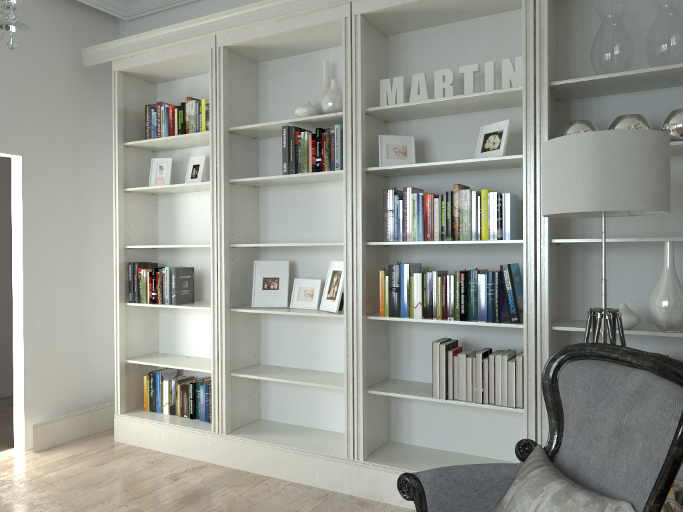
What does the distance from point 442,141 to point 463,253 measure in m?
0.65

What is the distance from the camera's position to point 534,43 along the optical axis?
277 cm

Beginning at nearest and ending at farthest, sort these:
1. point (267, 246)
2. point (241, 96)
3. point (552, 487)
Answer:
point (552, 487) < point (267, 246) < point (241, 96)

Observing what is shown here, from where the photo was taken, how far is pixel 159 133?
4212 millimetres

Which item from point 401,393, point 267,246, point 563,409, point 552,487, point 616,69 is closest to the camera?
point 552,487

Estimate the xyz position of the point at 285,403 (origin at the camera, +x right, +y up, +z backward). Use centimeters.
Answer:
(-38, -98, -394)

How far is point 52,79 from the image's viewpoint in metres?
4.20

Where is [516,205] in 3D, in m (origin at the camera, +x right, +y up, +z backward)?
(0.90, 0.26, -3.03)

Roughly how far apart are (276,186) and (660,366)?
9.00 ft

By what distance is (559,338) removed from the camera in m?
3.07

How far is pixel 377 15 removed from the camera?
323 centimetres

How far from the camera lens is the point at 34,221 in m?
4.08

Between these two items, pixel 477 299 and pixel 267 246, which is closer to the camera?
pixel 477 299

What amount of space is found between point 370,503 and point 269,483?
2.11 ft

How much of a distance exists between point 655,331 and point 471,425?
3.76ft

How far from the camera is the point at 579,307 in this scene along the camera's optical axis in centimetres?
302

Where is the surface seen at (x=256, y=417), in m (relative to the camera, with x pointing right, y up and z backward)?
(-0.58, -1.09, -4.01)

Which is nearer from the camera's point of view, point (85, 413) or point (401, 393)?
point (401, 393)

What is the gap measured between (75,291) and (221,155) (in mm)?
1629

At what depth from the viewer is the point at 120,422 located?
4.17 m

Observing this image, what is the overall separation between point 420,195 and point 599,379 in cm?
147

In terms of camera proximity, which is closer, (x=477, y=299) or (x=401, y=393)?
(x=477, y=299)

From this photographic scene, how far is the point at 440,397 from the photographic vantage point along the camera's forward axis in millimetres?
3043
